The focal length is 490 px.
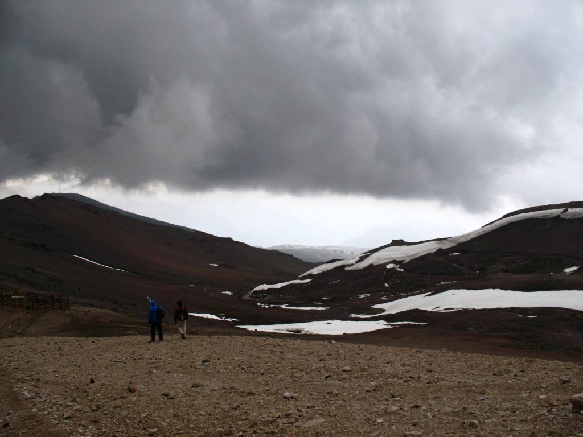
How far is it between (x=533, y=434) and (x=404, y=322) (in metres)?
35.9

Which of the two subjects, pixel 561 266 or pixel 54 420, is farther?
pixel 561 266

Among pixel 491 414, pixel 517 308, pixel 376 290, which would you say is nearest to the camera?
pixel 491 414

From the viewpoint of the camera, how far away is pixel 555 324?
34.6 meters

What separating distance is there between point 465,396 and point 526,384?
1.99m

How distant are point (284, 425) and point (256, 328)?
113ft

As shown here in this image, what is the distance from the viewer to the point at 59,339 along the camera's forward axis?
926 inches

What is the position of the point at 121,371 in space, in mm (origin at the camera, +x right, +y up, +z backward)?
(-4756, -4294, -13805)

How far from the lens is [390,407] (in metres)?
9.36

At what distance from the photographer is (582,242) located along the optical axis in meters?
77.8

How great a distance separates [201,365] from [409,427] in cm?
761

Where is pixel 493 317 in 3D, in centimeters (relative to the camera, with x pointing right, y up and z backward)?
(1626, -796, -3975)

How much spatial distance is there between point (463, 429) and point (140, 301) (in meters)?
67.9

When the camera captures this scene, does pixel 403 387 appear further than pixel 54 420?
Yes

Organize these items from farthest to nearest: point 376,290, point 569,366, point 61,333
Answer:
point 376,290
point 61,333
point 569,366

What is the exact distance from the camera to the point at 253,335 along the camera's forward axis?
31562mm

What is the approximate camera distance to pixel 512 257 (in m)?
76.1

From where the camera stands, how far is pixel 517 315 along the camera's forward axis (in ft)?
130

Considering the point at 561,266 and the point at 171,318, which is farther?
the point at 561,266

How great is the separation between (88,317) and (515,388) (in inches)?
1139

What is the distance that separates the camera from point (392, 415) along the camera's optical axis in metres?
8.95

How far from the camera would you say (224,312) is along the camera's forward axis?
5909cm

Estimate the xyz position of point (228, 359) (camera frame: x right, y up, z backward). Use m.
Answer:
(-1.93, -4.29, -15.03)
